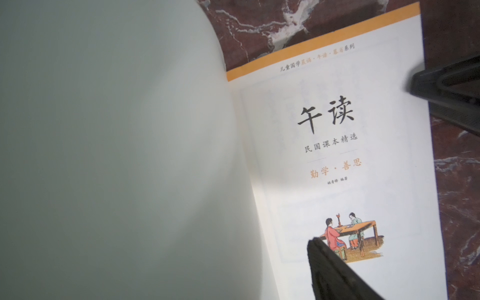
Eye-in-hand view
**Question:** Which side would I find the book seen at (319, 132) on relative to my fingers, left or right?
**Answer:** right

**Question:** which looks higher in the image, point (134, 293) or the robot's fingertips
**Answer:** the robot's fingertips

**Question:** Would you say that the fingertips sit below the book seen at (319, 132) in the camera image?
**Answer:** yes

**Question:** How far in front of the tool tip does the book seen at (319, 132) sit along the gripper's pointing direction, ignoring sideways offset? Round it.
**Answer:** 3 in

